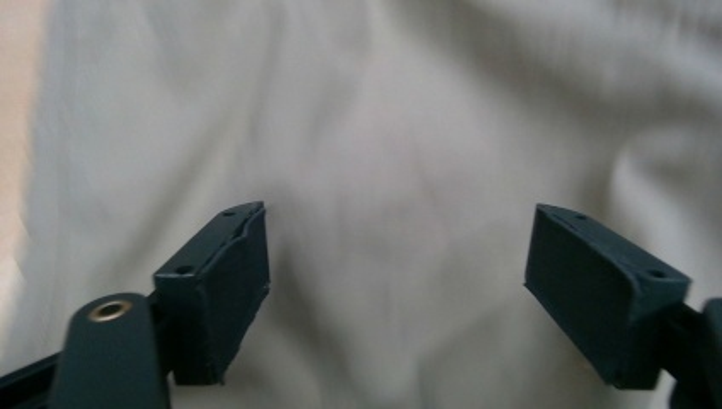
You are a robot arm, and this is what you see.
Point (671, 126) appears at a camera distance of six inches.
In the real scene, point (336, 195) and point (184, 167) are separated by two inches, point to point.
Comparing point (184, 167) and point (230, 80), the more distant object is point (230, 80).
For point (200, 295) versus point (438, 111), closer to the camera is point (200, 295).
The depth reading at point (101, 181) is five inches.
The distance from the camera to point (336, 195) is five inches.
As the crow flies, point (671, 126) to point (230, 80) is seven inches.
